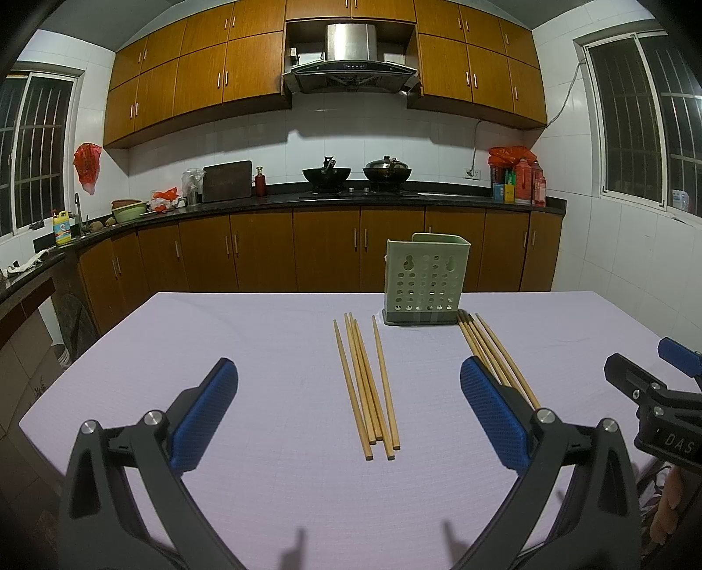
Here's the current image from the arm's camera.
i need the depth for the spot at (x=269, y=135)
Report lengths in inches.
about 70.3 in

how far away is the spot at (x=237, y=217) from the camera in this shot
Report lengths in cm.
about 145.1 cm

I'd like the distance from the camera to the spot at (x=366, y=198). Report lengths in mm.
about 1478 mm

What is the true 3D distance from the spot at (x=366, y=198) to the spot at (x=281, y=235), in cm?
about 52.8 cm

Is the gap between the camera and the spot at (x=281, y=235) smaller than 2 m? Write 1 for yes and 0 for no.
1

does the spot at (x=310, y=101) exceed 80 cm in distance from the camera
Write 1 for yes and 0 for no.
1

